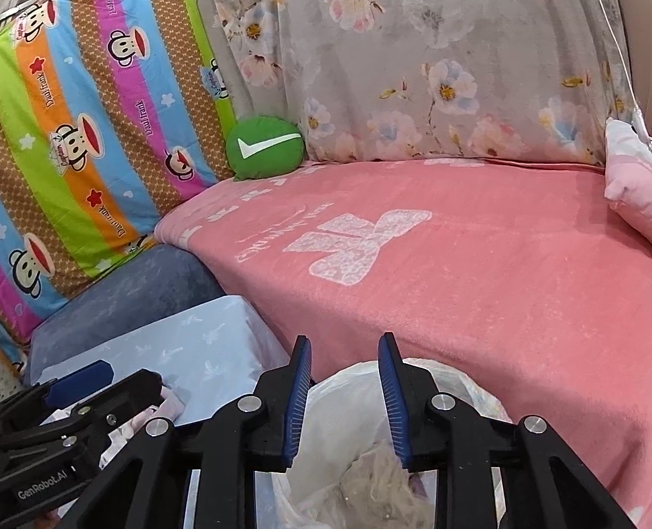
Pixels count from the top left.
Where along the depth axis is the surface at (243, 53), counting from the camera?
106cm
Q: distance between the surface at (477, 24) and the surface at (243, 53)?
95cm
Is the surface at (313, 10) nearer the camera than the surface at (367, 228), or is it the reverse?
the surface at (367, 228)
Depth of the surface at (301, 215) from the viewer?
78cm
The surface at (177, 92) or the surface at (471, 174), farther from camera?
the surface at (177, 92)
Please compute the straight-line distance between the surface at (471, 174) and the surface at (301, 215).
46cm
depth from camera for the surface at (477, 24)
55cm
